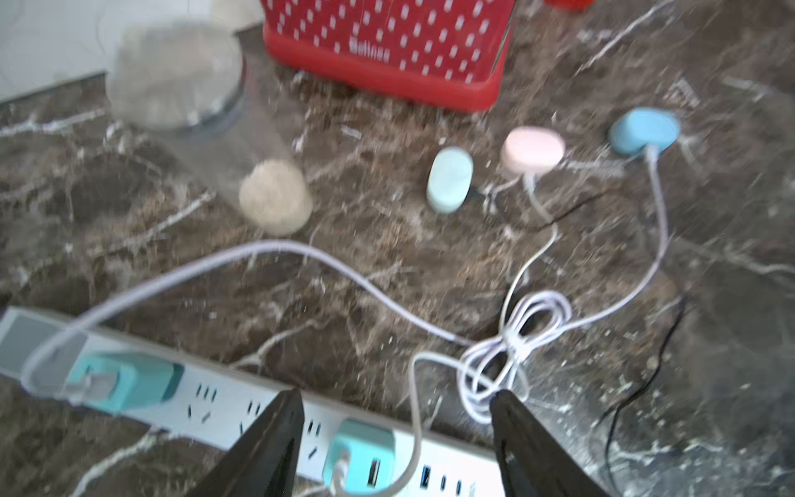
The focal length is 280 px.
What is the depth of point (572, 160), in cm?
30.9
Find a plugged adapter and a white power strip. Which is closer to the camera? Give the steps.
Plugged adapter: at (362, 442), depth ≈ 16.4 cm
White power strip: at (219, 399), depth ≈ 20.9 cm
Compare the depths: 16.4 < 20.9
Closer: plugged adapter
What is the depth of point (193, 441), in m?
0.228
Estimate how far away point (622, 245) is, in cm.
28.0
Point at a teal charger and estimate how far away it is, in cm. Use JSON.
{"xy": [147, 377], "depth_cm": 18.2}
